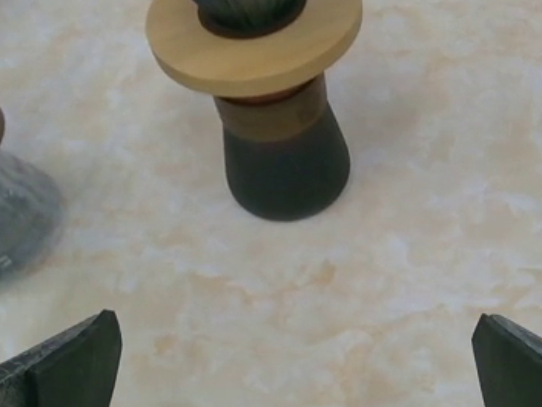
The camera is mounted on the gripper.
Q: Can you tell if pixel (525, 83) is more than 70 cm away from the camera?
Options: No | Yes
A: No
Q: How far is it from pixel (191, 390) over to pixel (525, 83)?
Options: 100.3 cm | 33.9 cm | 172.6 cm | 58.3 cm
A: 33.9 cm
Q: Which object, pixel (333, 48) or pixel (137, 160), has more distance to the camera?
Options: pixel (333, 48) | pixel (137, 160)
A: pixel (137, 160)
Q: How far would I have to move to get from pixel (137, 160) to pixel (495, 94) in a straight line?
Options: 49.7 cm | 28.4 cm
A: 28.4 cm
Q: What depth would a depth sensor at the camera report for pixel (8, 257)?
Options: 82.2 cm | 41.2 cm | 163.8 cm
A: 41.2 cm
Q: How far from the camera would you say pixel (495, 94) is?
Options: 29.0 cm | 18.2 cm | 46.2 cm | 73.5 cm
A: 46.2 cm
